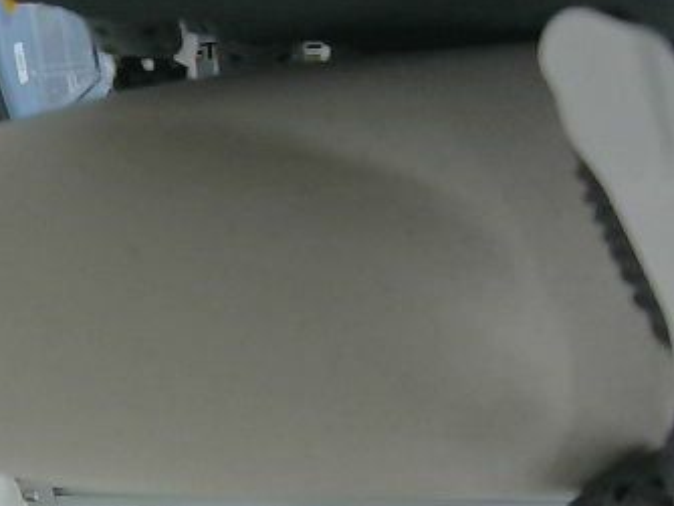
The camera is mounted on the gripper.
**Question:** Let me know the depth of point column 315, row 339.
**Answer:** 10.7 centimeters

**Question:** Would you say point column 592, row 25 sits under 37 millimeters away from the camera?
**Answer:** nope

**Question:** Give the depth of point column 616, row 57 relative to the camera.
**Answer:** 8.0 centimeters

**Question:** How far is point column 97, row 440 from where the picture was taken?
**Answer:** 11.5 centimeters

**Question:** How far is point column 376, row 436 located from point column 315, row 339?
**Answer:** 1.4 centimeters

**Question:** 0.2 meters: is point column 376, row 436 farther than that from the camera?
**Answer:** nope

